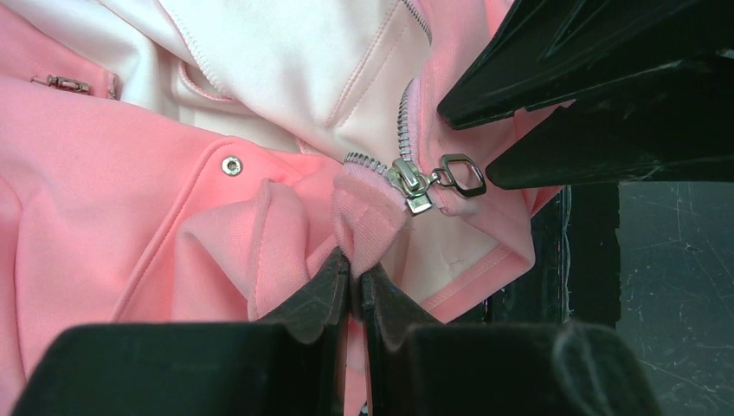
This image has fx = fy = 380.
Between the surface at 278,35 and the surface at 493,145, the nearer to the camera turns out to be the surface at 493,145.
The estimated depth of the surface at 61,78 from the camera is 0.258 m.
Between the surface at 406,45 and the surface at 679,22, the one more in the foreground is the surface at 679,22.
